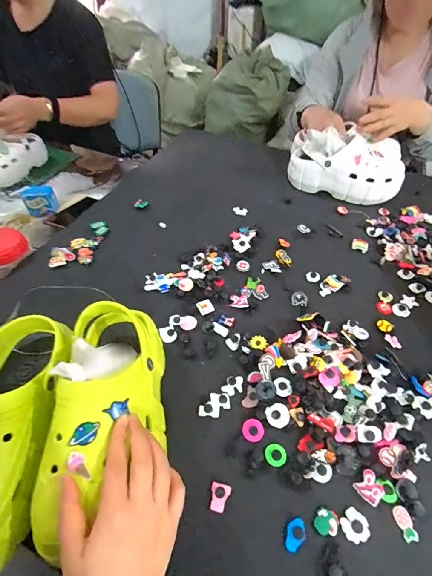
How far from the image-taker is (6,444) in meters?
0.303

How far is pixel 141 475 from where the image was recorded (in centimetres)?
28.7

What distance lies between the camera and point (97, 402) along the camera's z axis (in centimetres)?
31.6

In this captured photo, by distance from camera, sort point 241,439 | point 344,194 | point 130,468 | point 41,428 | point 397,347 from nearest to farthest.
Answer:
point 130,468, point 41,428, point 241,439, point 397,347, point 344,194

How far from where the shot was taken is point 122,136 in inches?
51.47

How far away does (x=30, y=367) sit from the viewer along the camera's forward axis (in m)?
0.396

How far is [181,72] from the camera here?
217.1cm

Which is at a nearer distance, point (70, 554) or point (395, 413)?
point (70, 554)

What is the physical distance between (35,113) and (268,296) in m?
0.837

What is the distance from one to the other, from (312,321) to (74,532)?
0.379 metres

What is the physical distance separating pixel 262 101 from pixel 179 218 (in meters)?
1.766

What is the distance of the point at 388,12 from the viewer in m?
0.802

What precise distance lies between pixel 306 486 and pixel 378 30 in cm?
107.5

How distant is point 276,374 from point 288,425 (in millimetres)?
73

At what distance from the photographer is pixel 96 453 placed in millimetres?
300

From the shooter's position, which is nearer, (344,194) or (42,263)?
(42,263)

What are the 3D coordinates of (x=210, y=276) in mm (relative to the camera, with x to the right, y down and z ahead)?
(-10, -20, 572)

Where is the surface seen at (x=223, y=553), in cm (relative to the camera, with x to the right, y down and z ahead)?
(0.7, 26.7, 31.8)

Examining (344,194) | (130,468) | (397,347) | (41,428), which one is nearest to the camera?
(130,468)

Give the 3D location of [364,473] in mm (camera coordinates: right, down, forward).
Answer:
(171, 212, 363)

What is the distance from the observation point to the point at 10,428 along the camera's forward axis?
0.307 m

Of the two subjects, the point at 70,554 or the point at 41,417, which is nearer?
the point at 70,554

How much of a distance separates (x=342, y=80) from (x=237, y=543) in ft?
3.575
